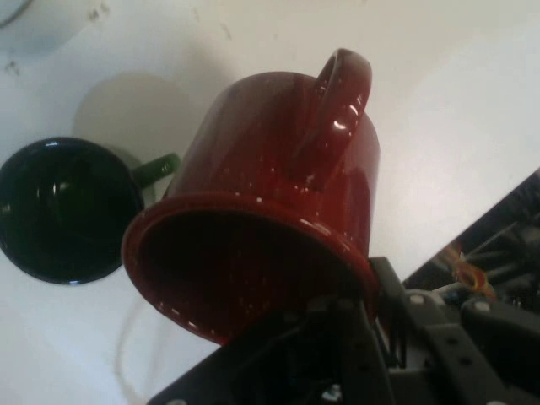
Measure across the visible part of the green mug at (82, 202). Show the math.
True span: about 8.6 cm
Edges: (70, 283), (92, 142)
Span in the image = sqrt((92 - 70)^2 + (283 - 142)^2) = 143 px
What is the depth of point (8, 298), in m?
0.391
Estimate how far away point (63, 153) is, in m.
0.340
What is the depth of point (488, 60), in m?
0.387
